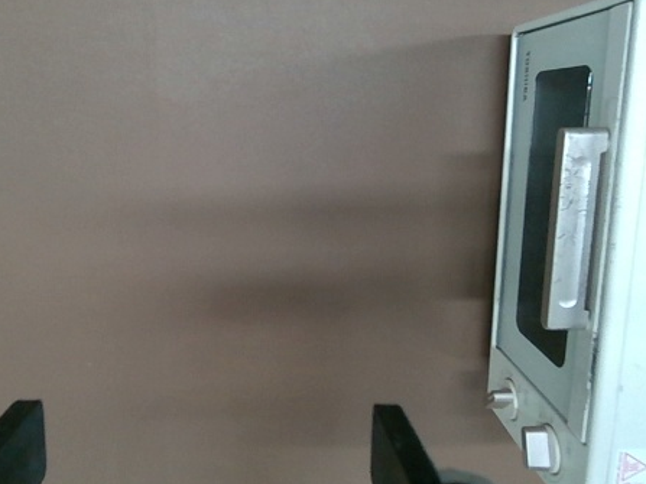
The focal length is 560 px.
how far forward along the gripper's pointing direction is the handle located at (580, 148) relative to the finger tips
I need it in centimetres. 20.6
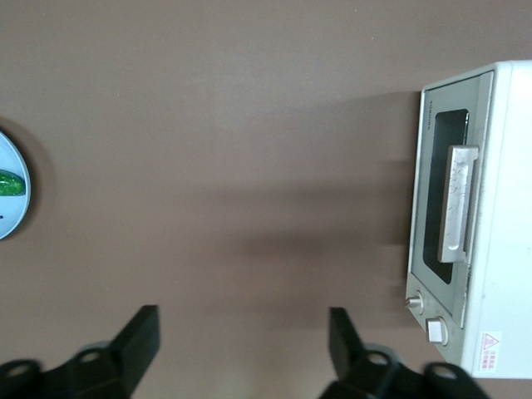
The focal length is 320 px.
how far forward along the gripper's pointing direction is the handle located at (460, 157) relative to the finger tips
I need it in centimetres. 20.2
